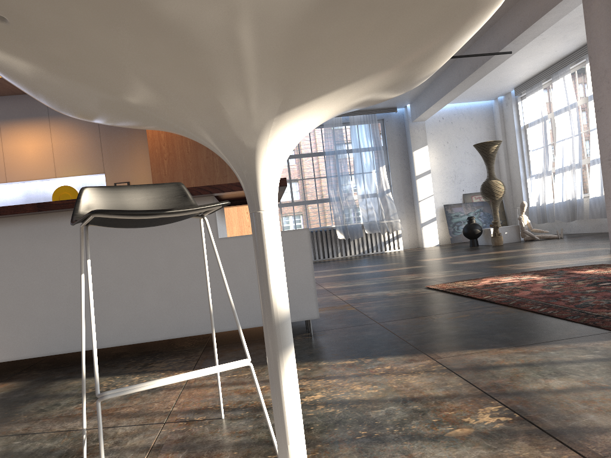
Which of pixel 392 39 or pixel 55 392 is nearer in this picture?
pixel 392 39

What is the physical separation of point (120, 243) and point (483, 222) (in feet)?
43.6

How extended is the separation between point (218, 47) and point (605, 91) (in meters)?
7.01

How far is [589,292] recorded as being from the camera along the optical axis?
140 inches

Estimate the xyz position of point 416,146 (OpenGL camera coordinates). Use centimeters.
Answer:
(246, 262, -1468)

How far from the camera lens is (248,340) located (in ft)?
10.9

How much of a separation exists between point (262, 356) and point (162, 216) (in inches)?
61.9

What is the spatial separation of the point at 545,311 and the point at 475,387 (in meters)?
1.44

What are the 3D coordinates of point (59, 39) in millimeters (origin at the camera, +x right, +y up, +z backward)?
(-337, 253, -664)

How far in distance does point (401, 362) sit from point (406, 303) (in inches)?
71.8

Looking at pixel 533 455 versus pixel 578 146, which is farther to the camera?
pixel 578 146

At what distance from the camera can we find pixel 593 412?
4.95 feet

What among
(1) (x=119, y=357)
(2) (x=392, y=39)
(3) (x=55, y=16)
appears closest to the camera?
(3) (x=55, y=16)

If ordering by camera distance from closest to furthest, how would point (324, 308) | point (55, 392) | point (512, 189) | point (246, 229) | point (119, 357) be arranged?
point (55, 392) → point (119, 357) → point (324, 308) → point (246, 229) → point (512, 189)

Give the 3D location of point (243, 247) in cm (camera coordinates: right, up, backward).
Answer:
(-50, -4, -314)

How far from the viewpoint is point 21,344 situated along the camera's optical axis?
9.75 ft

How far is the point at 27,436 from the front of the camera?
190cm

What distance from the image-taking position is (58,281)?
3.00 m

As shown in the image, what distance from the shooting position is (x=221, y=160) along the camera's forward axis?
5192mm

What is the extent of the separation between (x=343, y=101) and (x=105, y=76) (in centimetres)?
38

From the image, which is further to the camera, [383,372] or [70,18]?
[383,372]

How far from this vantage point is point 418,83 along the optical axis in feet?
3.77

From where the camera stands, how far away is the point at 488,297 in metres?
3.90
